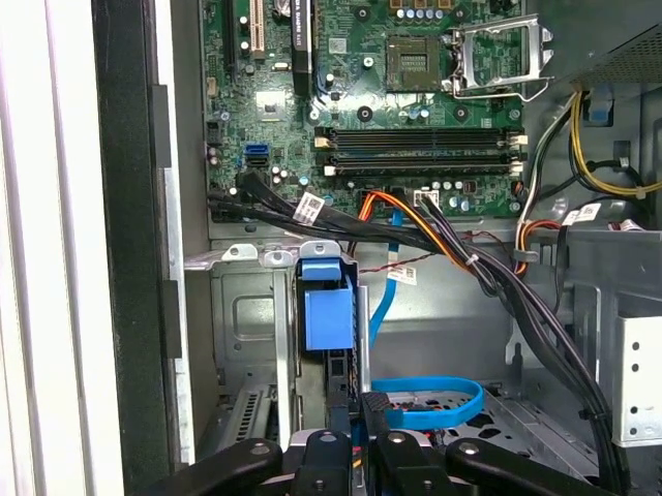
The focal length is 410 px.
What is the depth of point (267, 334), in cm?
33.3
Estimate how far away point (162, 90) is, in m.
0.159
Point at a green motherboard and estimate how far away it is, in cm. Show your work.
Pixel: (380, 62)
Opposite edges: (206, 108), (520, 108)
Size in the image = 520 - 206 = 314 px
Real size ~ 24.4 cm
Distance = focal length * real size / size in the image = 410 * 24.4 / 314 = 31.9 cm
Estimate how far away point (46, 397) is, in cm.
33.3
